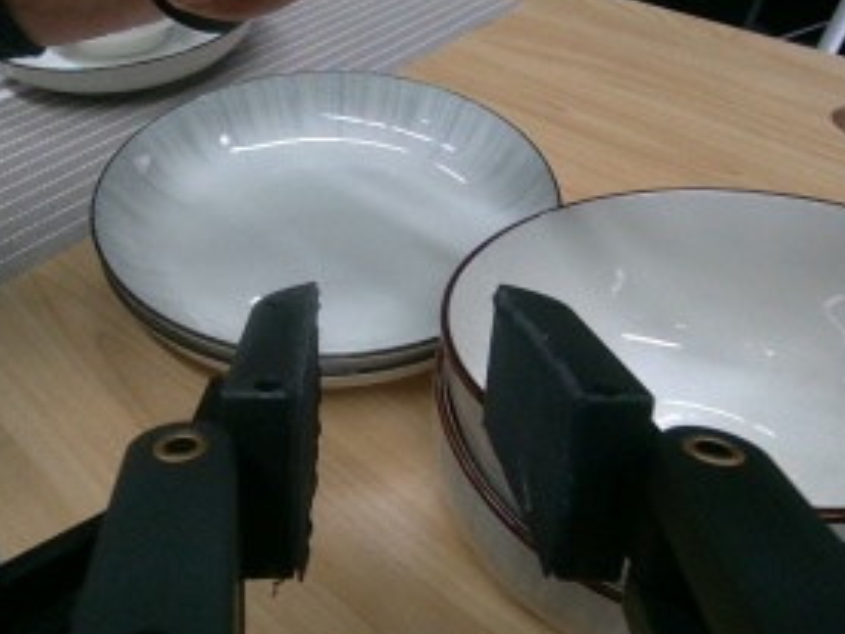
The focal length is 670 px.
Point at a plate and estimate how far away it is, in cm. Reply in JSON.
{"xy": [62, 71], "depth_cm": 35.3}
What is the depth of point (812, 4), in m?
1.618
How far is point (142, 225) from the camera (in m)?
0.268
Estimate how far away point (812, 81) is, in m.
0.410
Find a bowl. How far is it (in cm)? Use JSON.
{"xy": [329, 179], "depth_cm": 31.0}
